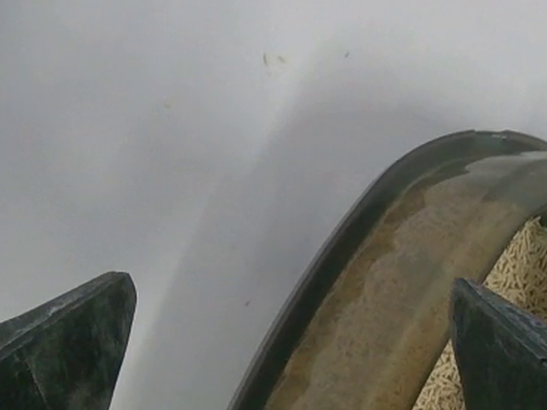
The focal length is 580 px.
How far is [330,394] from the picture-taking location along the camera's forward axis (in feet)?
0.550

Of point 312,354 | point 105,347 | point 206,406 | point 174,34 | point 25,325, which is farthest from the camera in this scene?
point 174,34

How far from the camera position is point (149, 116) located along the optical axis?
277 mm

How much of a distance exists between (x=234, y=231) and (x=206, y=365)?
0.062 metres

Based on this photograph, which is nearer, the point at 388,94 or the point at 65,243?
the point at 65,243

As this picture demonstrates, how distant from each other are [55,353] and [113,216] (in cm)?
16.3

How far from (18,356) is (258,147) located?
0.637ft

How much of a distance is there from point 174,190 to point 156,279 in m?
0.042

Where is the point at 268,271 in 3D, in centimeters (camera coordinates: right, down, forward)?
(-0.2, 3.1, 27.0)

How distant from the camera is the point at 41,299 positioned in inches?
10.16

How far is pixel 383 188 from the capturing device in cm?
20.8

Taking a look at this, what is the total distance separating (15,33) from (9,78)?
2.2 cm

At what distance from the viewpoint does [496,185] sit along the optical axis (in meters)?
0.168

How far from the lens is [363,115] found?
0.289 meters

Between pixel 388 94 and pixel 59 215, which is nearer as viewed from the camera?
pixel 59 215

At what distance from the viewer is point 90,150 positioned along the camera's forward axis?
0.892ft

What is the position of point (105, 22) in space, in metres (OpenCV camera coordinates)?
(-0.080, -0.087, 0.283)

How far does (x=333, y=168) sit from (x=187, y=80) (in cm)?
8.2

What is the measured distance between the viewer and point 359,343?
17.0 centimetres

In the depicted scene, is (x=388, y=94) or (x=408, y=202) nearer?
(x=408, y=202)

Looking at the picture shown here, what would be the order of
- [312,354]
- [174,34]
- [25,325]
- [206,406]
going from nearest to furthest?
1. [25,325]
2. [312,354]
3. [206,406]
4. [174,34]

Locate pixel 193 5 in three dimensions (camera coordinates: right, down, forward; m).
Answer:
(-0.039, -0.098, 0.289)

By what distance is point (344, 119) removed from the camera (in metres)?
0.287
